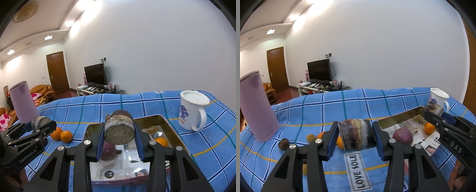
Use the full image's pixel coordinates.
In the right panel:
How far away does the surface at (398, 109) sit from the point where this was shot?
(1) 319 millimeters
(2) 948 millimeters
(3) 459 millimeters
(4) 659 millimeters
1
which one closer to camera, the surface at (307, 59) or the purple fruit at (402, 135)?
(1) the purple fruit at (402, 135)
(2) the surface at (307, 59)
1
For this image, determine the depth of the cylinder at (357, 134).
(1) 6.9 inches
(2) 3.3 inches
2
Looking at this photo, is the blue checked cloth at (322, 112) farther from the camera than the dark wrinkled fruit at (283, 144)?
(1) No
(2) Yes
2
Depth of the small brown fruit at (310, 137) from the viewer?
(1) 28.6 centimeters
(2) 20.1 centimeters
2
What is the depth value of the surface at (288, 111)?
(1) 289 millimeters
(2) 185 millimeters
1
